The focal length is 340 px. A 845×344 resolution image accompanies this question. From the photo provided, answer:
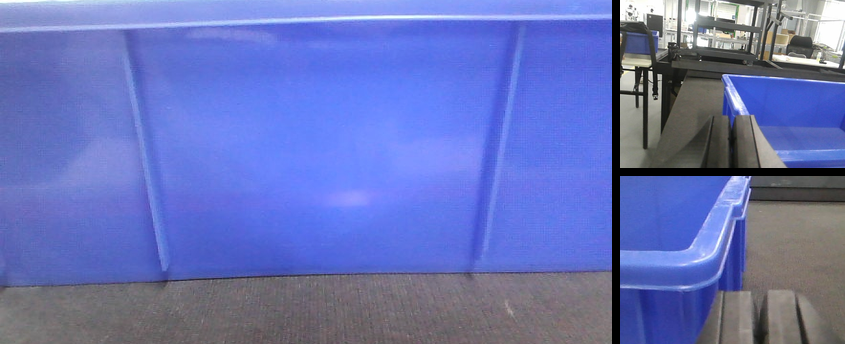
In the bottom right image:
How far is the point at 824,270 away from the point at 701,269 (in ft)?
1.335

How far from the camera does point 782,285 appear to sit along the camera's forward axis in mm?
507

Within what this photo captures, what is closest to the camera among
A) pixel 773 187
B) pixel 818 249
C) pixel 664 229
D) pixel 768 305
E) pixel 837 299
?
pixel 768 305

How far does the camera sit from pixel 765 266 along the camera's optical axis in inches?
22.37

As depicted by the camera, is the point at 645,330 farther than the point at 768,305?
Yes

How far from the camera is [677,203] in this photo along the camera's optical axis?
20.24 inches

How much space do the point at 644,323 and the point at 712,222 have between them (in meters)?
0.078

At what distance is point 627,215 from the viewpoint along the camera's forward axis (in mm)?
536

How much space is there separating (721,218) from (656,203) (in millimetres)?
307

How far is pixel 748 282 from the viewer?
517 mm

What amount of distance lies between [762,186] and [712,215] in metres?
0.761

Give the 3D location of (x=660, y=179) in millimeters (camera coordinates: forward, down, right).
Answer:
(499, -120, -106)

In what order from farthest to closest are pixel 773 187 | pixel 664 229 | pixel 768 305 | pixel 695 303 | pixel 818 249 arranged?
1. pixel 773 187
2. pixel 818 249
3. pixel 664 229
4. pixel 695 303
5. pixel 768 305

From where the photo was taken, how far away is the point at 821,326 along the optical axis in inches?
3.64

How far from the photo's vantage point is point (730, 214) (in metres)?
0.253

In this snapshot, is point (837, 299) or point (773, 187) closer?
point (837, 299)

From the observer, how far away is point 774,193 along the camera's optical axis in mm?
978

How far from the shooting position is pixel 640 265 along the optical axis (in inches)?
6.87

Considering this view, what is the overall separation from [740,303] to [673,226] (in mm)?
447

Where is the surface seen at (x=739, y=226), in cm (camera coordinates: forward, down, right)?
(31.7, -3.2, 0.6)

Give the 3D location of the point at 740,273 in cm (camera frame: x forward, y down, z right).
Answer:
(38.7, 1.6, 0.9)

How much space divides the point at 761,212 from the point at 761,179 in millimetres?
148
